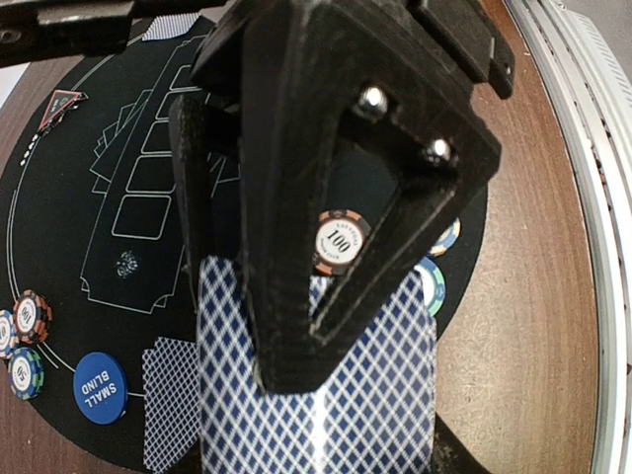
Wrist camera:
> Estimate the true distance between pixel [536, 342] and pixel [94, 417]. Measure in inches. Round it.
~11 in.
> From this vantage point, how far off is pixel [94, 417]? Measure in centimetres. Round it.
~16 cm.
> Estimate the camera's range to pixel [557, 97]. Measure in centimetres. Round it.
~24 cm.
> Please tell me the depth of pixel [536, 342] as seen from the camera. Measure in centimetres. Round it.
~17 cm.
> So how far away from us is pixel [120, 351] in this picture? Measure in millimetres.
~181 mm.
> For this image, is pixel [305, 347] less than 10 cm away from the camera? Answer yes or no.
Yes.
